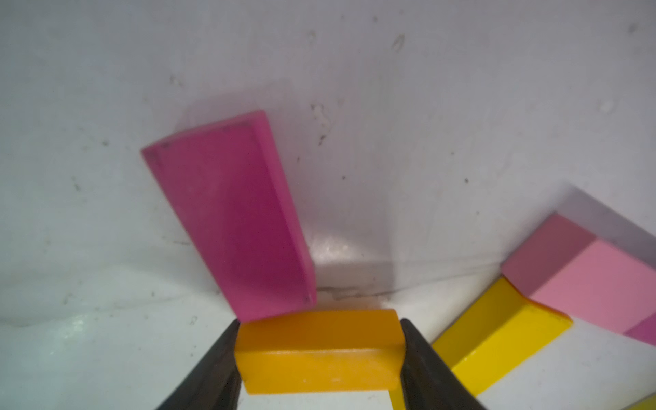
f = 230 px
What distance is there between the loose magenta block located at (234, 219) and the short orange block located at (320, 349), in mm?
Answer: I get 51 millimeters.
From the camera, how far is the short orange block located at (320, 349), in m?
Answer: About 0.079 meters from the camera.
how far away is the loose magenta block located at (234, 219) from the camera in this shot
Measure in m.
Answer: Roughly 0.062 meters.
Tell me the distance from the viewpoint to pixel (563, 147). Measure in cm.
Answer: 7.4 centimeters, roughly.
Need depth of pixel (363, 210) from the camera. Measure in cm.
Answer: Estimated at 8.1 centimeters.
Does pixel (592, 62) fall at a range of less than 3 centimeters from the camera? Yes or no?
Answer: No
